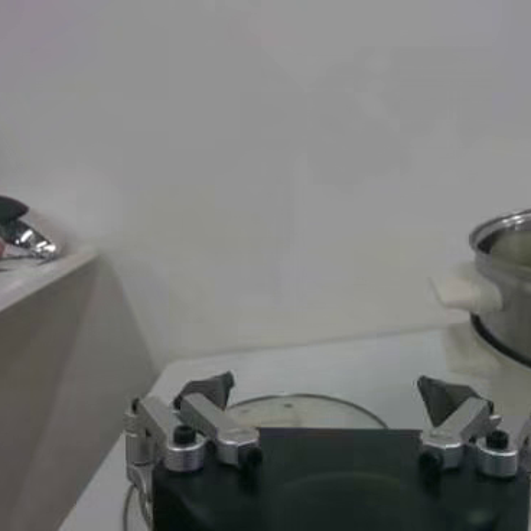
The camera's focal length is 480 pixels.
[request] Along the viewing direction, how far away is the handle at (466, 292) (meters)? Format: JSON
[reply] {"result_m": 0.362}
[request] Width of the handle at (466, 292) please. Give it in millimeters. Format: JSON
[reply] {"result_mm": 39}
